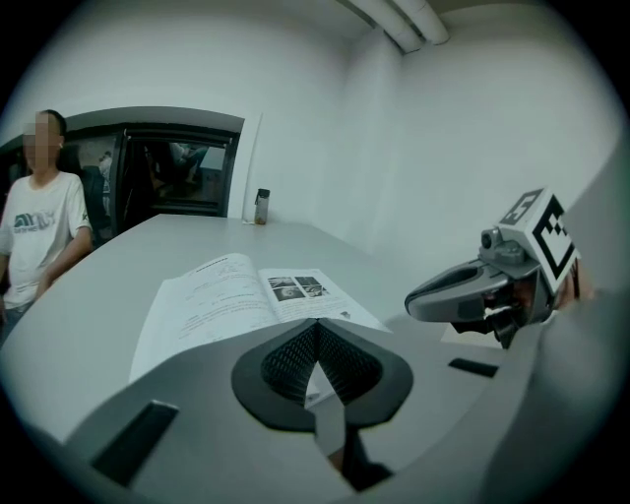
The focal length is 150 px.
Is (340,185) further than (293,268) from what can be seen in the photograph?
Yes

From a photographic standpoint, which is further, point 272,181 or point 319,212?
point 319,212

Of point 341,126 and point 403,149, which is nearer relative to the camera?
point 403,149

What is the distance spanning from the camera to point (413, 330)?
0.231 metres

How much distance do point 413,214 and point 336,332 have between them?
2.820 ft

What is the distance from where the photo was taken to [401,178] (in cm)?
77.0

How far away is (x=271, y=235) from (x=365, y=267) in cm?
40.9

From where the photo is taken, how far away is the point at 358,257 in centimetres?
59.5

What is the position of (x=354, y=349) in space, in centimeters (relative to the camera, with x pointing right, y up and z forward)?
(1.9, -5.1, 6.5)

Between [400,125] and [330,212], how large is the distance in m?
0.757

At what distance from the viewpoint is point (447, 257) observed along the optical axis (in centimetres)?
58.2

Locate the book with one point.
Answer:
(236, 294)

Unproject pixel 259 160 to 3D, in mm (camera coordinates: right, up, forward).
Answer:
(-354, 544, 817)

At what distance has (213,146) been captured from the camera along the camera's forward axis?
830mm

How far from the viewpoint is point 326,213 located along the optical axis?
1.015 meters

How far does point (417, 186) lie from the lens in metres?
0.697

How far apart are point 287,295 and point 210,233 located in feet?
1.480

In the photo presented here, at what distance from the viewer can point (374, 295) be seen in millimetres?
328
